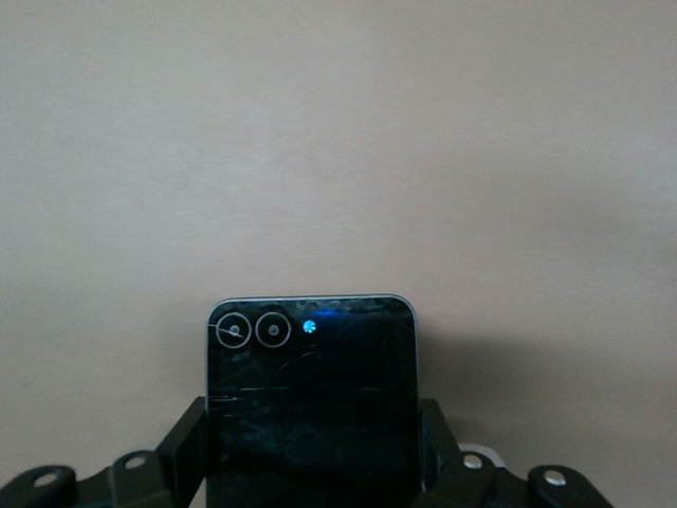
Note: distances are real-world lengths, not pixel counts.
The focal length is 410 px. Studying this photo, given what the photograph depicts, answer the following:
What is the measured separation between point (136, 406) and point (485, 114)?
8.04 inches

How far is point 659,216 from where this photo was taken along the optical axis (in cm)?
19.1

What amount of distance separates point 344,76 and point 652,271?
0.555 feet

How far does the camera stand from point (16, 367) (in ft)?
0.581

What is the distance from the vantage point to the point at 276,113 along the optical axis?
18.3 cm

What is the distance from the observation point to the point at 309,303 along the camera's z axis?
13.6 cm

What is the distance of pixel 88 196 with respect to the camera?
17.9 cm

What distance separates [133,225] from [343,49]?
123 millimetres

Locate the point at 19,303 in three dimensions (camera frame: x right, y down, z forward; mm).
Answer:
(-141, 19, 178)

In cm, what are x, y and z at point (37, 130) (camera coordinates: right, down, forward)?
(-13.4, -5.6, 17.9)

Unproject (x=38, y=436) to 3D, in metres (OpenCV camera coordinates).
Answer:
(-0.132, 0.078, 0.177)

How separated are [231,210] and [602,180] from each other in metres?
0.171

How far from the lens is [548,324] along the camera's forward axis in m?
0.187

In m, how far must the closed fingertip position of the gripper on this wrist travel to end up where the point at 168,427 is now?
0.069

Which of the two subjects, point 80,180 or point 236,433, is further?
point 80,180

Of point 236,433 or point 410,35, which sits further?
point 410,35

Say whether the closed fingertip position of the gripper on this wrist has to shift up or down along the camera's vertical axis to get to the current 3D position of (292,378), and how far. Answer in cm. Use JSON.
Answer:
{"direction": "up", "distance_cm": 2.3}

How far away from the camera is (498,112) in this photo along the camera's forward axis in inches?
7.38

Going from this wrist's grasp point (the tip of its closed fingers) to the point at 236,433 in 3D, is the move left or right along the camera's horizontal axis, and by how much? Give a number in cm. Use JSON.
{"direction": "left", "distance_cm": 2.4}

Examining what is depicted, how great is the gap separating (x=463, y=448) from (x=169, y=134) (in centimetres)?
16.9

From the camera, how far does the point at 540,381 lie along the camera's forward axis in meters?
0.187

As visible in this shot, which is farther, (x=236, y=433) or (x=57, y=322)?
(x=57, y=322)

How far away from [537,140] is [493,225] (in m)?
0.045

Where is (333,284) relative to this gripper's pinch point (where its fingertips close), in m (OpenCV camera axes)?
(0.007, -0.051, 0.019)

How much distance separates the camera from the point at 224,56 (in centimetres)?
18.3
